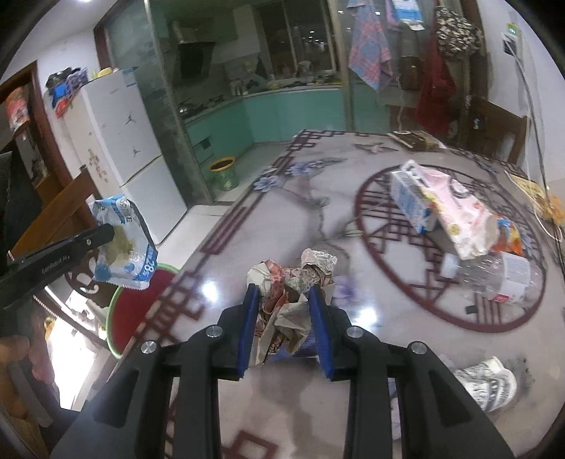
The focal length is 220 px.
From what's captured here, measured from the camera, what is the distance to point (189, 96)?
2.08m

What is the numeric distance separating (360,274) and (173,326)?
257mm

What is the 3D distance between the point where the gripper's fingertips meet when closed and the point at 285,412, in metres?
0.14

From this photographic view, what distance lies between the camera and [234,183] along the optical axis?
206.0 centimetres

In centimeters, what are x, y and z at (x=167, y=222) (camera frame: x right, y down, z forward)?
(-100.6, -13.5, 169.3)

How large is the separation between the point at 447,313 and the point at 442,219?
0.387 feet

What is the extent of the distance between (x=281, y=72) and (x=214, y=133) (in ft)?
4.94

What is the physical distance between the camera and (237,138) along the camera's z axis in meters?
2.49

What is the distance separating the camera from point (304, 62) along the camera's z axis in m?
2.18

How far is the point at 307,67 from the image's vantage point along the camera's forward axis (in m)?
2.21

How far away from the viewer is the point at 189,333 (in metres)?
0.24

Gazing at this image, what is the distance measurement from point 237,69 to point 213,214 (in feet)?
8.09

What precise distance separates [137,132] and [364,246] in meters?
1.73

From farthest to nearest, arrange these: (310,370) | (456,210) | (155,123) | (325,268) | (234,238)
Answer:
(155,123), (234,238), (456,210), (310,370), (325,268)

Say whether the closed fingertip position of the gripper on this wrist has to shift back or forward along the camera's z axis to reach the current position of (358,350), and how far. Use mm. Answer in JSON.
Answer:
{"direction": "back", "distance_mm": 64}

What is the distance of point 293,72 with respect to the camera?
7.956 feet

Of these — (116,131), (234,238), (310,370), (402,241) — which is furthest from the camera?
(116,131)

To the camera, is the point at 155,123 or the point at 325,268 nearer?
the point at 325,268

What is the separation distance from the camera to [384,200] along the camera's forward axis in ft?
1.20

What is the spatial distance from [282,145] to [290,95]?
71.2cm

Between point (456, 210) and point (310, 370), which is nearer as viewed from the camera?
point (310, 370)

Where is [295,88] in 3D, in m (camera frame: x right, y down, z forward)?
(0.145, -1.825, 2.198)

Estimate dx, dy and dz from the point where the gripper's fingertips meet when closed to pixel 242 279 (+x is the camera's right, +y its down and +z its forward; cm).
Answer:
(-5.8, 2.1, 16.3)

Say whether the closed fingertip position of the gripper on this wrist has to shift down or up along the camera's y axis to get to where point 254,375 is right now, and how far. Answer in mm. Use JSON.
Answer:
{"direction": "down", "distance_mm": 108}

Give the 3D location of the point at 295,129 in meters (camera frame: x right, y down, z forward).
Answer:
(0.157, -1.397, 2.544)

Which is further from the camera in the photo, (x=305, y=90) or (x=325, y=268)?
(x=305, y=90)

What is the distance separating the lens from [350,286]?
256 millimetres
